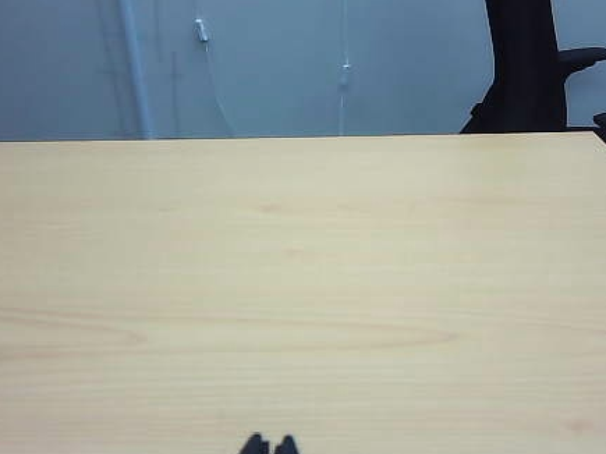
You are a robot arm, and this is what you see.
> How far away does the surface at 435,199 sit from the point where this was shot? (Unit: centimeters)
It's about 55.5 centimeters away.
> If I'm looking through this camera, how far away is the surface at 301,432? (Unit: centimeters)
32.1 centimeters, roughly.
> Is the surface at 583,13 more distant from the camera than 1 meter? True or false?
True
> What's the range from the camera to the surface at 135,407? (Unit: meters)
Maybe 0.345 meters.
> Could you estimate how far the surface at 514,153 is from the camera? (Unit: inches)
Depth: 25.3 inches.
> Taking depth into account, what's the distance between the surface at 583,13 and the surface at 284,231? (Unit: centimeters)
About 153.0 centimeters, straight-line.
